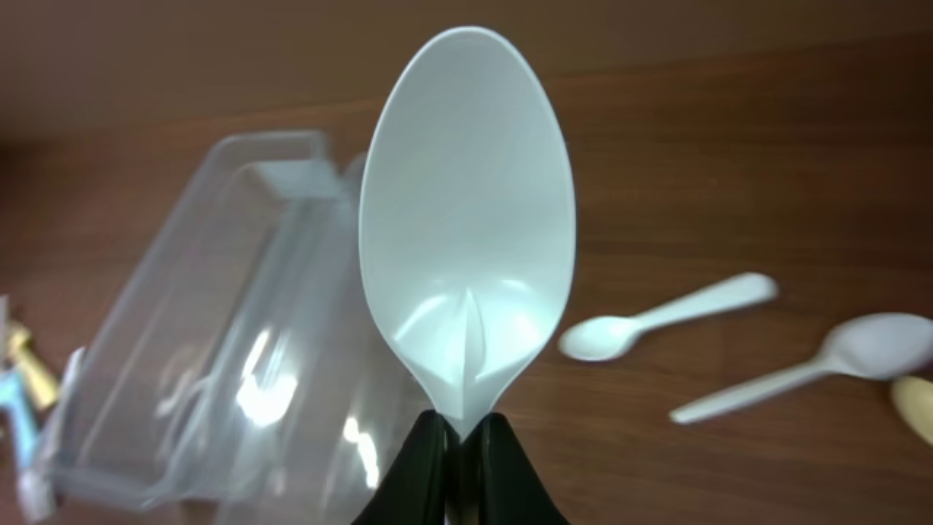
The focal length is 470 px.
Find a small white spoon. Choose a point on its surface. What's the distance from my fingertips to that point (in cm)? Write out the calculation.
Where the fingertips would meet: at (461, 434), depth ~ 9.5 cm
Small white spoon: at (598, 340), depth ~ 35.9 cm
Ahead = object depth - fingertip depth = 35.9 - 9.5 = 26.4 cm
Right of the fingertips ~ 10.4 cm
Down from the fingertips ~ 2.6 cm
Total distance = sqrt(ahead**2 + right**2 + down**2) = sqrt(26.4**2 + 10.4**2 + 2.6**2) = 28.5 cm
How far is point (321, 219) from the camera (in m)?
0.505
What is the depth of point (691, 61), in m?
0.487
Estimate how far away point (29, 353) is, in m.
0.513
